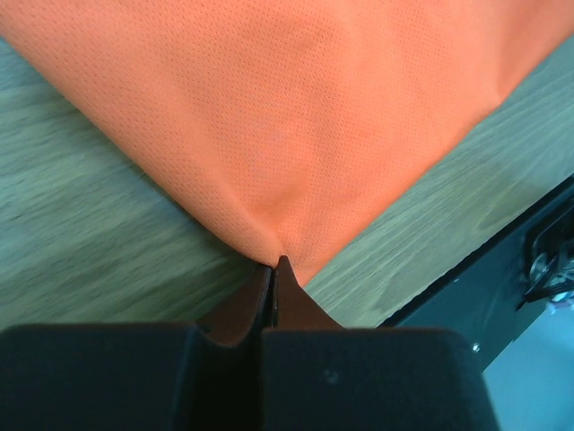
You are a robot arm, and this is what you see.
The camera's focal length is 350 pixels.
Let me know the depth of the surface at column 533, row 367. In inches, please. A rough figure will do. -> 16 in
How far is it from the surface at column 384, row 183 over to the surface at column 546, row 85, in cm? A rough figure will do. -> 19 cm
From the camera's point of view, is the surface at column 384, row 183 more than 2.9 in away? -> yep
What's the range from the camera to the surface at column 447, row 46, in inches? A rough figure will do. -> 6 in
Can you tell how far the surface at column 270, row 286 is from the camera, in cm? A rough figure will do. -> 11 cm
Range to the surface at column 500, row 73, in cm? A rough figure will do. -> 19 cm
